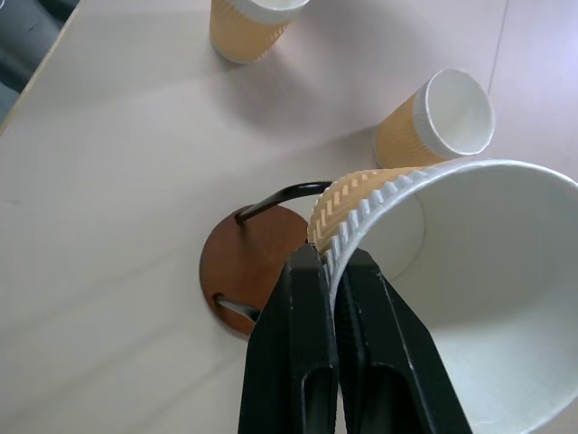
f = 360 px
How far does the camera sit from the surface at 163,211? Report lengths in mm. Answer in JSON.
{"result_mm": 274}
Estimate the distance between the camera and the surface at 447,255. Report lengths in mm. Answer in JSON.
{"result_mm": 130}
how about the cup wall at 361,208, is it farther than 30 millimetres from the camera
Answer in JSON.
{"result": true}
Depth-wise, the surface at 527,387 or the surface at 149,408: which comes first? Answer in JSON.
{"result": "surface at 527,387"}
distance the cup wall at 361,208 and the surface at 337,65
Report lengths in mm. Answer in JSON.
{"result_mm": 319}
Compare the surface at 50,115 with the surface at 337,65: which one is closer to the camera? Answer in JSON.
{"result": "surface at 50,115"}
